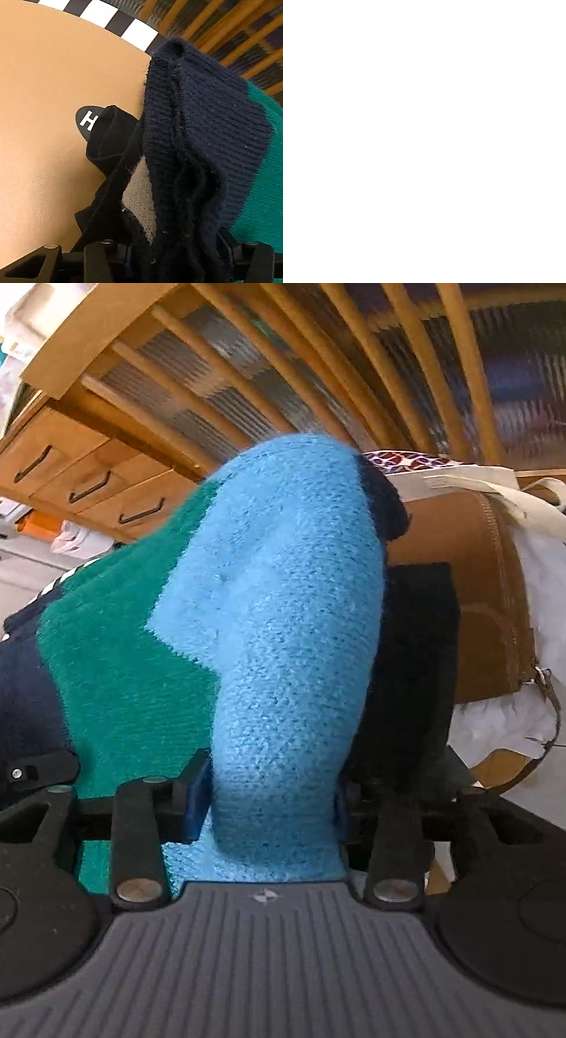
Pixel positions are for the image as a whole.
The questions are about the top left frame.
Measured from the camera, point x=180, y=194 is 105 mm away.
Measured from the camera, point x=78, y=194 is 161 mm away.
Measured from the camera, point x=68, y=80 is 178 mm away.
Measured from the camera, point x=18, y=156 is 152 mm away.
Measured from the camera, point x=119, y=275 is 93 mm away.
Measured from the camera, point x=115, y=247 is 103 mm away.
